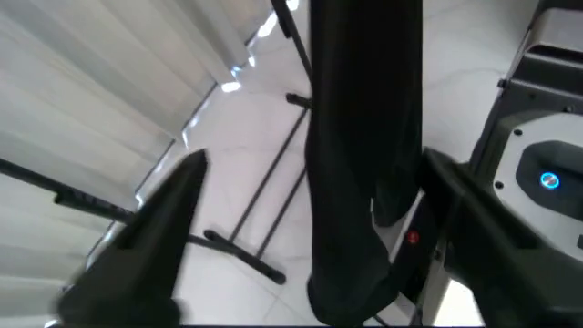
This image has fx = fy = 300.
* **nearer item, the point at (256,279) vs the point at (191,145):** the point at (256,279)
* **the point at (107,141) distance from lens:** 1.29 meters
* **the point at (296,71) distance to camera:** 1.48 meters
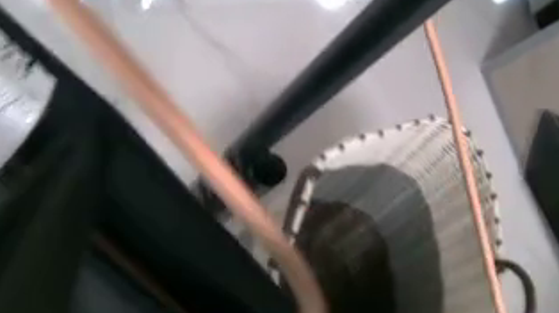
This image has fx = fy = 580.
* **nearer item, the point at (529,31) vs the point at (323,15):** the point at (323,15)
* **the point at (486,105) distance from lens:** 1.46 meters
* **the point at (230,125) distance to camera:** 1.18 meters
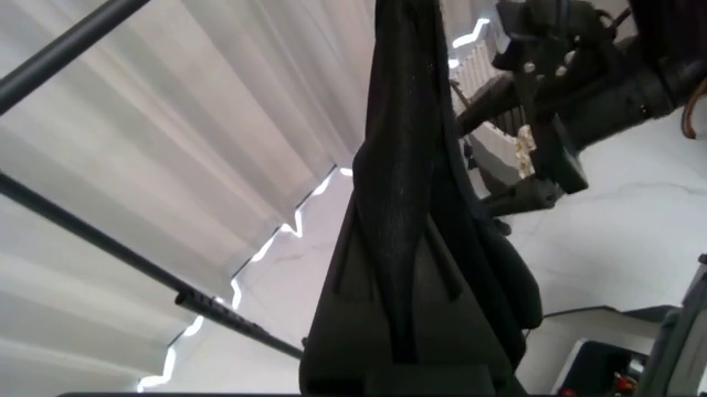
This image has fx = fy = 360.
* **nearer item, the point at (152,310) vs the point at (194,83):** the point at (194,83)
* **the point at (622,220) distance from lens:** 1.12 meters
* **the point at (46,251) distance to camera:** 1.05 meters
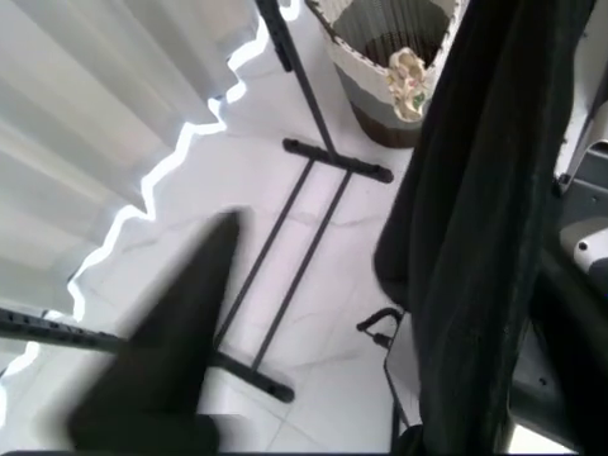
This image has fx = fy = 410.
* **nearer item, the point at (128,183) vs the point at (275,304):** the point at (275,304)
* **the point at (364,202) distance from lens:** 1.29 meters
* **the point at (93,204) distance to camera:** 1.46 meters
